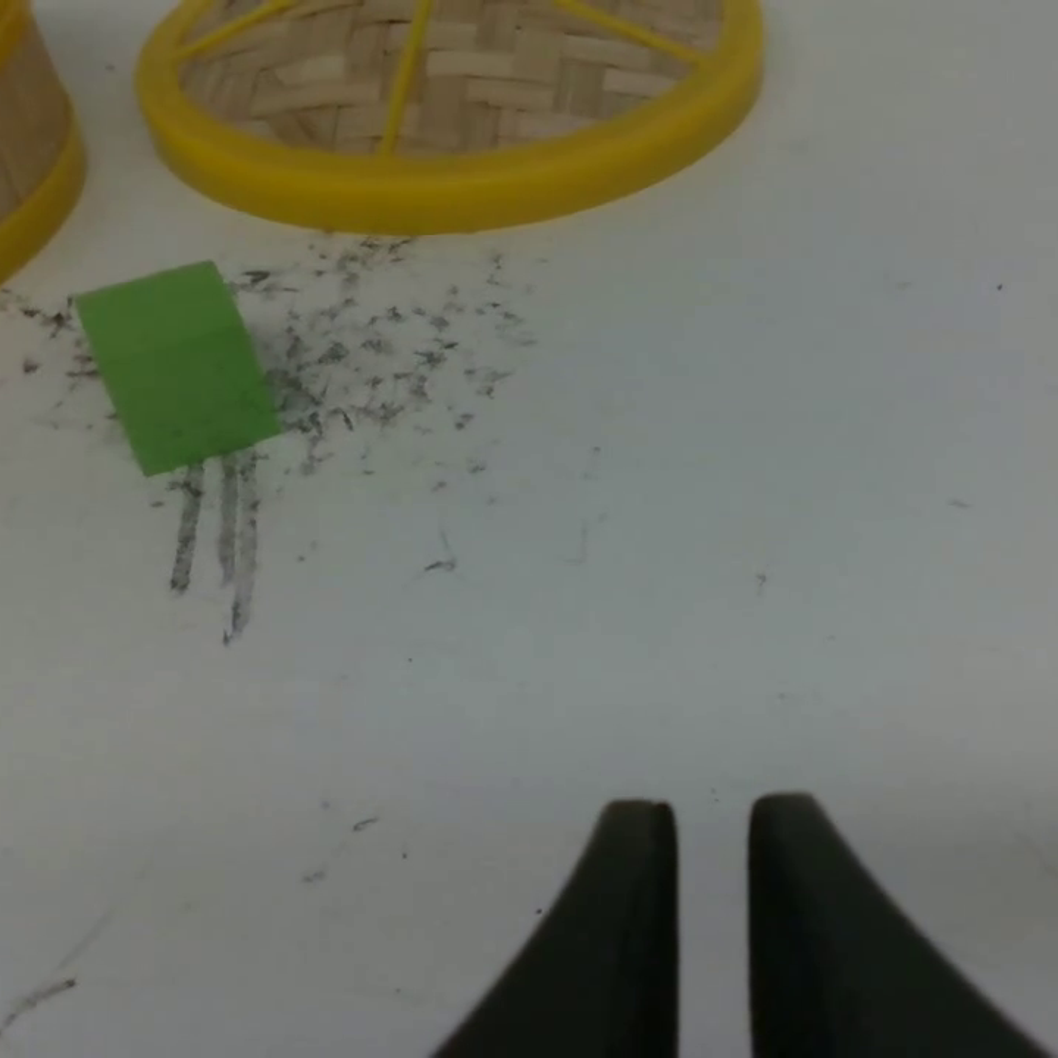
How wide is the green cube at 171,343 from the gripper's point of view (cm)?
Looks like 3.5 centimeters.
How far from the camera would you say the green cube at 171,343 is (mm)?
Roughly 315 millimeters.
